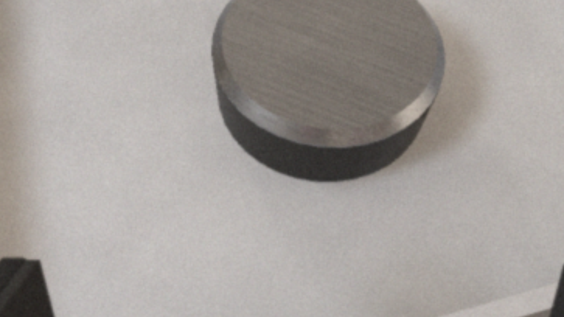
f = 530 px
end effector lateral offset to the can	Right: 0.9 cm
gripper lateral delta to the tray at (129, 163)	Left: 6.5 cm
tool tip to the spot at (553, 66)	19.9 cm
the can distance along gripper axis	11.4 cm
